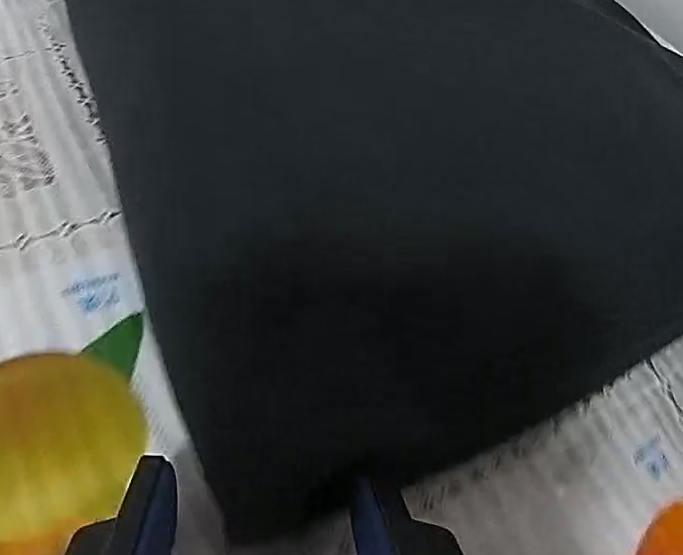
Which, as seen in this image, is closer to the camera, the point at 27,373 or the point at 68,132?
the point at 27,373

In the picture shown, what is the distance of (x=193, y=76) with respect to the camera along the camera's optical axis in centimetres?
16.2

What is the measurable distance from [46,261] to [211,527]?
93 millimetres

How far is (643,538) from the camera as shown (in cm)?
14.5

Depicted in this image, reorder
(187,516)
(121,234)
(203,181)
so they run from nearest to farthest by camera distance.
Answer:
(187,516) → (203,181) → (121,234)

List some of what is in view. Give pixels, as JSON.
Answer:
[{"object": "dark folded garment", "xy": [401, 185]}]

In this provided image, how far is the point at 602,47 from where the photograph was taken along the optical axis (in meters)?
0.21

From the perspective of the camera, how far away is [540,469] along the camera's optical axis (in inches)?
6.03

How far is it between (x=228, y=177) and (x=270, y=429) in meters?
0.06

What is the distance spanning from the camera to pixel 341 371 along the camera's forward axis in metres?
0.13

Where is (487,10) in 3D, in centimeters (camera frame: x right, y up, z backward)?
(5.5, 9.6, -20.1)

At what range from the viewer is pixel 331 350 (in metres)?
0.13

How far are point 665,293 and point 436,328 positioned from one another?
0.09 metres

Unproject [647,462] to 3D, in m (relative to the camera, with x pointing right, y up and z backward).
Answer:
(0.095, -0.054, -0.164)

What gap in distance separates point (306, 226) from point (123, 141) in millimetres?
63

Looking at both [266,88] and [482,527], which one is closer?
[482,527]

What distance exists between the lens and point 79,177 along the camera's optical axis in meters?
0.19

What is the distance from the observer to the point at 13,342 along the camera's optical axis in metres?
0.14
